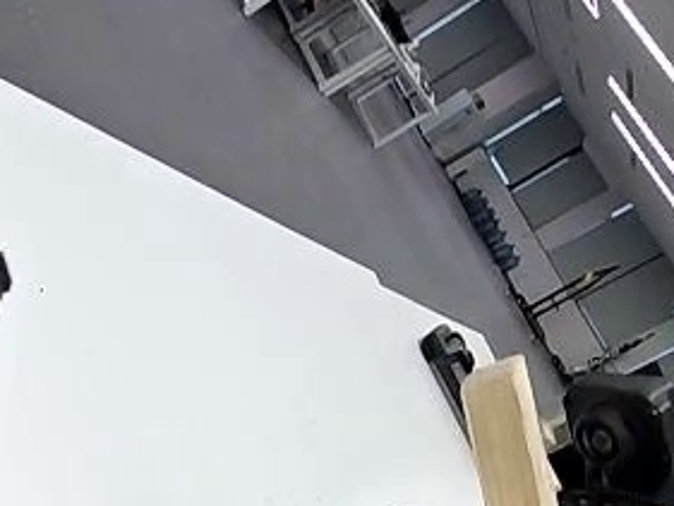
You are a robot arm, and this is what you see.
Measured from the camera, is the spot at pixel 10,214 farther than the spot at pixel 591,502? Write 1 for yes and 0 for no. 1
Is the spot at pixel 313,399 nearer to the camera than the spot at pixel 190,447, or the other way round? the spot at pixel 190,447
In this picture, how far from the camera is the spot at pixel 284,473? 45.2 centimeters
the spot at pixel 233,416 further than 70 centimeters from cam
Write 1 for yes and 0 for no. 0
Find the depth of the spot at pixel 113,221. 43.9 centimeters
